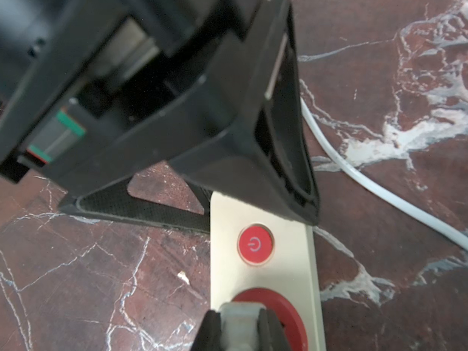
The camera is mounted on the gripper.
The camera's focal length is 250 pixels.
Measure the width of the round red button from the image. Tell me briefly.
About 0.6 inches.
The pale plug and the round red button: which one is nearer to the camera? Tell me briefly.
The pale plug, by the look of it.
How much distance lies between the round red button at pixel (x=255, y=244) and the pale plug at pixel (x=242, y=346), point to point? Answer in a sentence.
The distance is about 1.7 inches.
